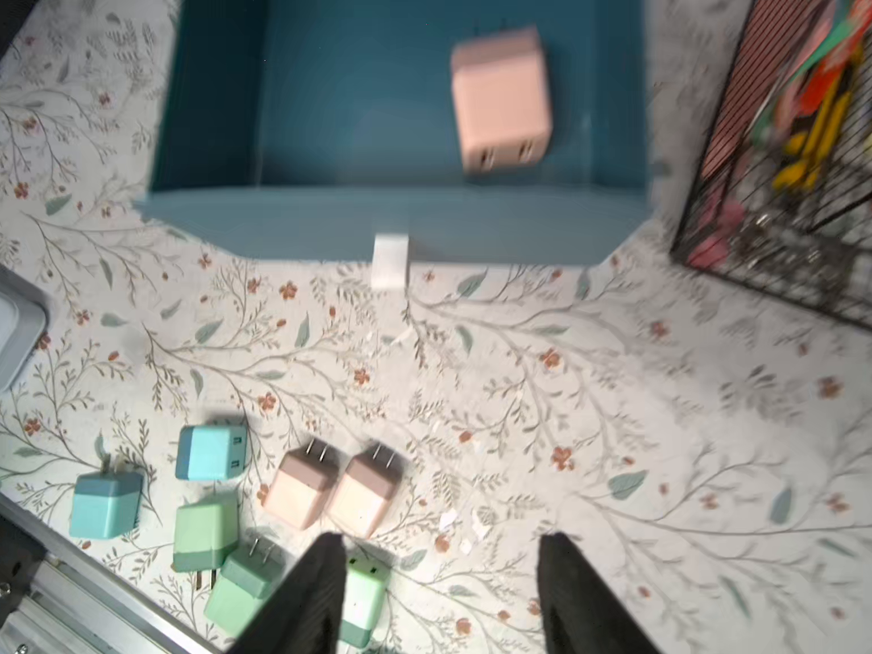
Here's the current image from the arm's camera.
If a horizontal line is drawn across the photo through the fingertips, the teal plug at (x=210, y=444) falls above it.
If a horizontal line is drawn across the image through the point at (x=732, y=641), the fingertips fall above it.
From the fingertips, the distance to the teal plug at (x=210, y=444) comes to 299 mm.
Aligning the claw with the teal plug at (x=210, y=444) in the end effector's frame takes 200 mm to the left and 127 mm down.
